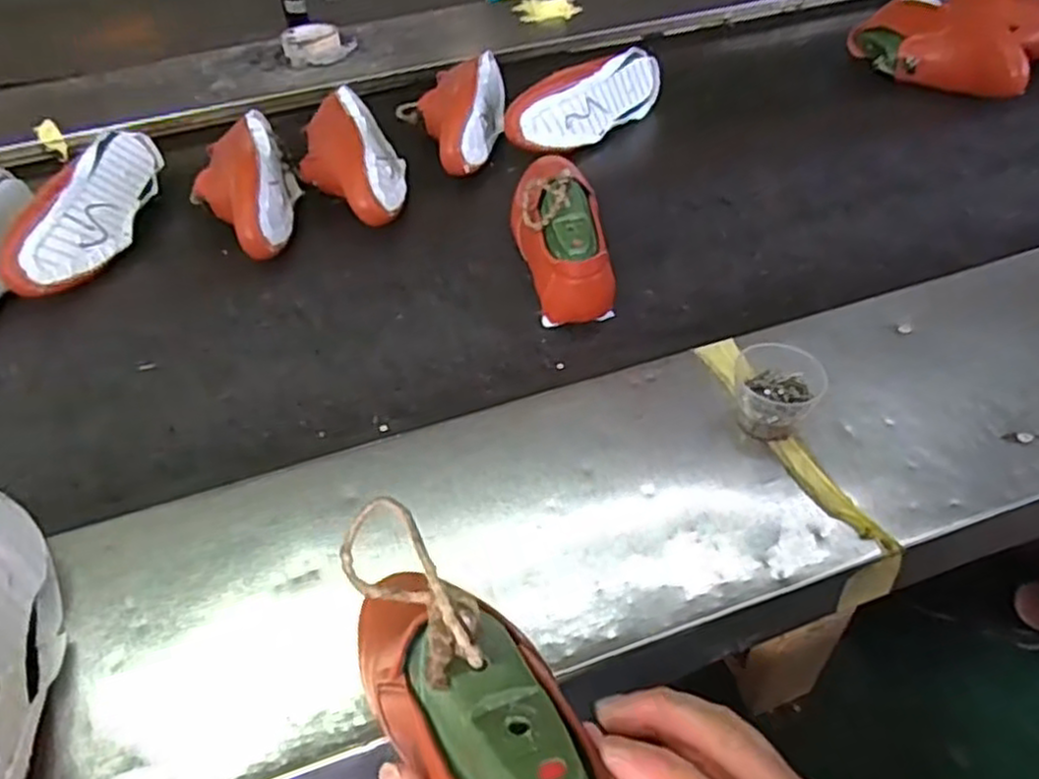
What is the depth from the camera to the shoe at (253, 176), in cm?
84.5
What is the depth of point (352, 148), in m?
0.848
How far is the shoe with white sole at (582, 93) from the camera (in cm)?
95.8
